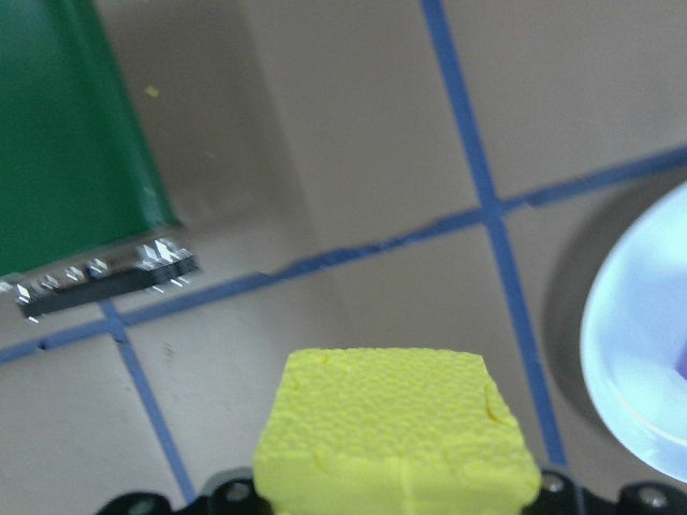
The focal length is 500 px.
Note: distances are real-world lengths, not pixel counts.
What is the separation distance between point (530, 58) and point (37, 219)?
0.809ft

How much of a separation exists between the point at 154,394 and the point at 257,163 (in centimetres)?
16.8

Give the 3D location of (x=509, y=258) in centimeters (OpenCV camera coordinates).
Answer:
(8.8, 0.1, 27.0)

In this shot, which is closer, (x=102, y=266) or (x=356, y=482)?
(x=356, y=482)

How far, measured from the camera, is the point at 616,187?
254 mm

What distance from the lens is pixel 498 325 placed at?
280 mm

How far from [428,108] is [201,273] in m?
0.162

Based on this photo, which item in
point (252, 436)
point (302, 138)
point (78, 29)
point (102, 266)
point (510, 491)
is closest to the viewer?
point (510, 491)

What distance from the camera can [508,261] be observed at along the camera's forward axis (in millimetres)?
271

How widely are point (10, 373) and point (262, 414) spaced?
0.179 metres

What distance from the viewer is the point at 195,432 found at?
12.90 inches

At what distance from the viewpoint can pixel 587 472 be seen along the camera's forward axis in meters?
0.293

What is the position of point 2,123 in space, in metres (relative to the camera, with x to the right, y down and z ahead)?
(-0.152, -0.058, 0.217)

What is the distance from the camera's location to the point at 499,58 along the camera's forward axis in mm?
248

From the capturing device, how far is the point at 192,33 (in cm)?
26.5

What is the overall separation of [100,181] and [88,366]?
6.43 inches

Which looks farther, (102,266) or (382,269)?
(382,269)

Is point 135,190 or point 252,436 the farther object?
point 252,436

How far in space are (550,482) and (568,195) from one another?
18.2 centimetres

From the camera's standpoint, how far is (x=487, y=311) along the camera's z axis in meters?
0.279

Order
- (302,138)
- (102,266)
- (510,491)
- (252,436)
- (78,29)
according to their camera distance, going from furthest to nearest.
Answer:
(252,436), (302,138), (102,266), (78,29), (510,491)

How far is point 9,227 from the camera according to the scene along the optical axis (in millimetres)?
227

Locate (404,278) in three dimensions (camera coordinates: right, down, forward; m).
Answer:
(0.032, 0.012, 0.281)
